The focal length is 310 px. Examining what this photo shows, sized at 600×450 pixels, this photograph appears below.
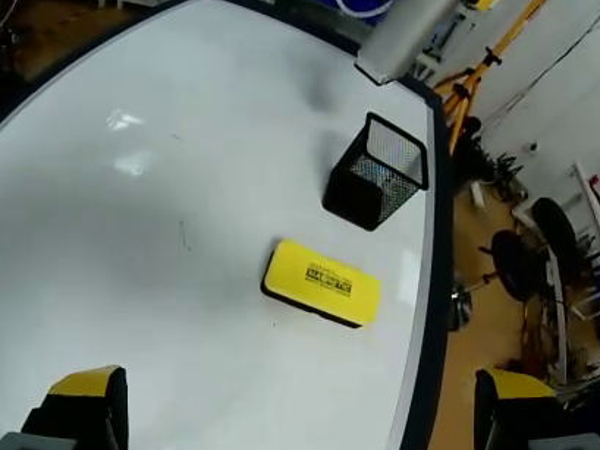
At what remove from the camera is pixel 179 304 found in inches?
9.58

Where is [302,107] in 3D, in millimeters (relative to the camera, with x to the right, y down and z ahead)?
(4, -173, 433)

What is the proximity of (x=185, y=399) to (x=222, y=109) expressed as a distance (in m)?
0.334

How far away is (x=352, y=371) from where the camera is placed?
26.8 cm

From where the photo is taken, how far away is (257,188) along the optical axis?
33.2cm

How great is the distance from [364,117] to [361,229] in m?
0.221

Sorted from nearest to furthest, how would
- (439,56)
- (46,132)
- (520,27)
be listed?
(46,132), (520,27), (439,56)

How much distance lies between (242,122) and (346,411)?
0.348 metres

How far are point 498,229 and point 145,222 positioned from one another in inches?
93.27

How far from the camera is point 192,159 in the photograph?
321mm

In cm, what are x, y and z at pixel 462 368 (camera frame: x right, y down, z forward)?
(81.0, 70.3, 126.0)

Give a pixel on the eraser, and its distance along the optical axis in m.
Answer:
[322,282], 0.272 m

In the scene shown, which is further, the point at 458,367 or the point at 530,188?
the point at 530,188

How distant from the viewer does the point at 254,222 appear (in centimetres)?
31.0

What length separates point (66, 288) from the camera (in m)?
0.208

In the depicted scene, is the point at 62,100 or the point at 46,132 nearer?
the point at 46,132

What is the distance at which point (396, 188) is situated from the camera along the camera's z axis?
0.292 meters

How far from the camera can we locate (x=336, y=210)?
1.145 feet
